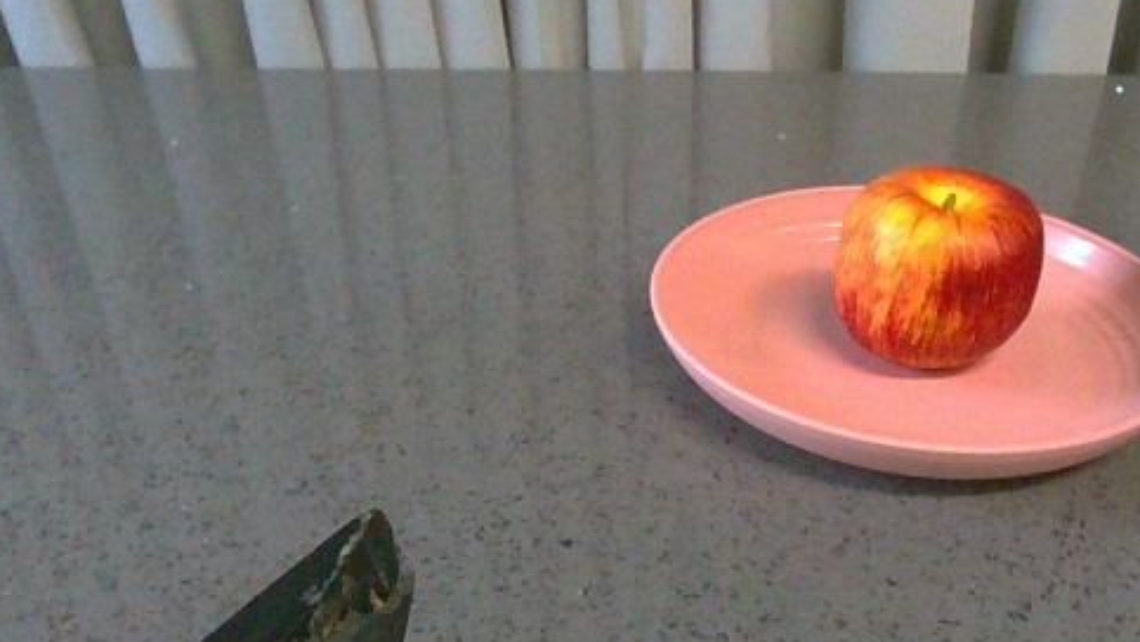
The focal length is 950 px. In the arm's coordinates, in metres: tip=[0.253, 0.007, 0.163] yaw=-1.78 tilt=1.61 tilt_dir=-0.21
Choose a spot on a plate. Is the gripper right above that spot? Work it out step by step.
Plate: at (761, 338)
Going straight down, the gripper lands: below the picture
Offset right in the picture ≈ 0.021 m
Offset up in the picture ≈ 0.231 m
Picture right, in the arm's axes = (cos(yaw), sin(yaw)) = (cos(-1.78), sin(-1.78)) = (-0.208, -0.978)
Picture up, in the arm's axes = (-sin(yaw), cos(yaw)) = (0.978, -0.208)
Move = offset right * picture right + offset up * picture up = 0.021 * (-0.208, -0.978) + 0.231 * (0.978, -0.208) = (0.222, -0.069) m
New position = tip + move = (0.253, 0.007) + (0.222, -0.069) = (0.475, -0.062) m
Distance to move = sqrt(0.222^2 + (-0.069)^2) = 0.232 m
Lined up (within 0.02 m)? 0.232 >= 0.02, so no
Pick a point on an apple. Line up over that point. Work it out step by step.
Apple: at (935, 265)
Going straight down, the gripper lands: below the picture
Offset right in the picture ≈ 0.072 m
Offset up in the picture ≈ 0.196 m
Picture right, in the arm's axes = (cos(yaw), sin(yaw)) = (cos(-1.78), sin(-1.78)) = (-0.208, -0.978)
Picture up, in the arm's axes = (-sin(yaw), cos(yaw)) = (0.978, -0.208)
Move = offset right * picture right + offset up * picture up = 0.072 * (-0.208, -0.978) + 0.196 * (0.978, -0.208) = (0.177, -0.111) m
New position = tip + move = (0.253, 0.007) + (0.177, -0.111) = (0.430, -0.104) m
Distance to move = sqrt(0.177^2 + (-0.111)^2) = 0.209 m
Lined up before moving (within 0.02 m)? 0.209 >= 0.02, so no
